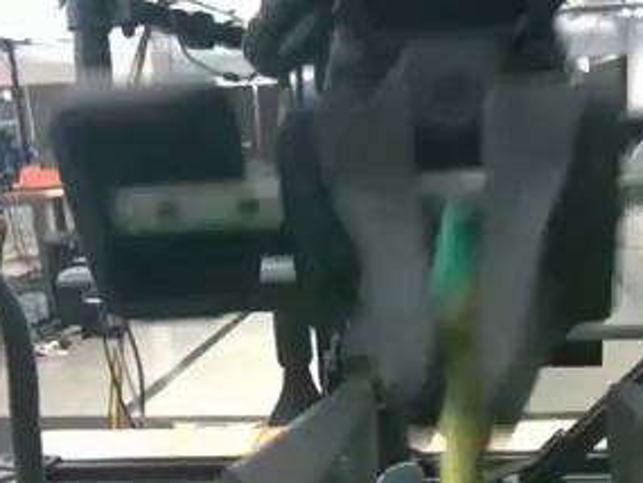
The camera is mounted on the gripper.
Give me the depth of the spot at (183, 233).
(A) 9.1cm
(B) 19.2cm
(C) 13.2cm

B

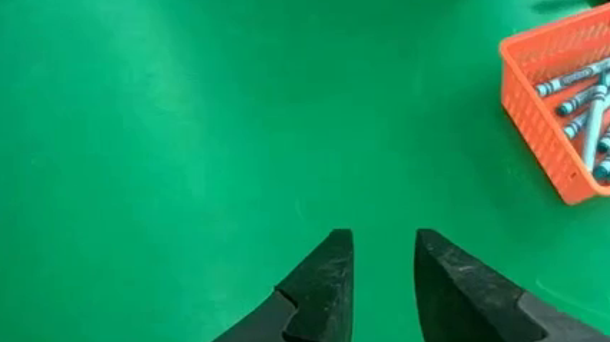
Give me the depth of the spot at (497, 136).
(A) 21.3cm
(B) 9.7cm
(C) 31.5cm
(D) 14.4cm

C

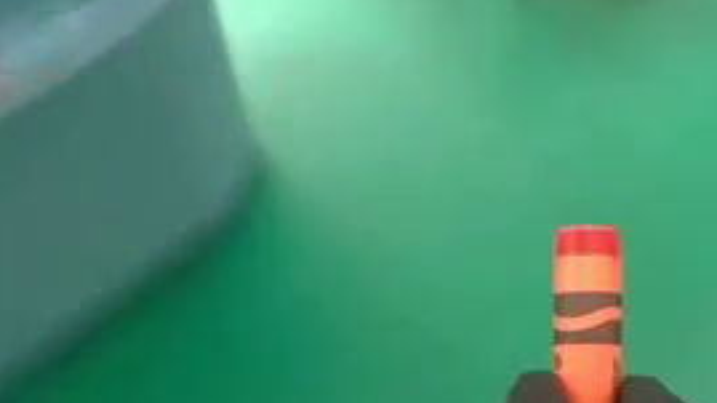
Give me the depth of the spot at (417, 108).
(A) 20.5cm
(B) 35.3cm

B

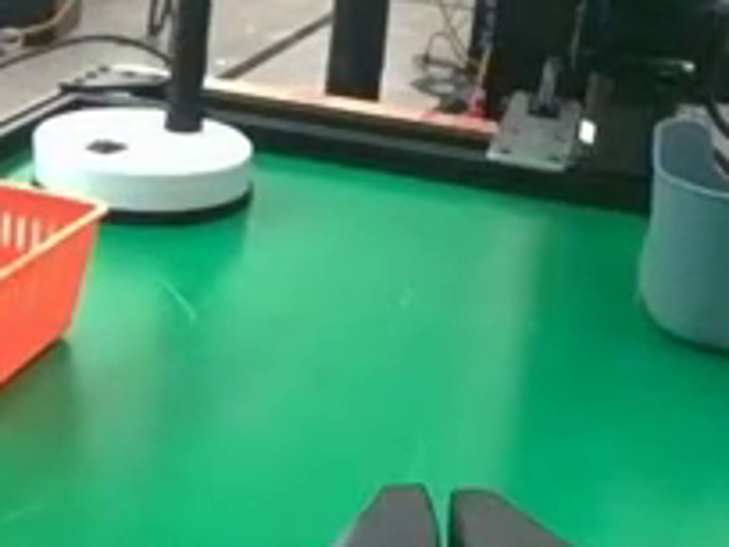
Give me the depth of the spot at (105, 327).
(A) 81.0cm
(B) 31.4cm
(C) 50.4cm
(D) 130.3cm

C

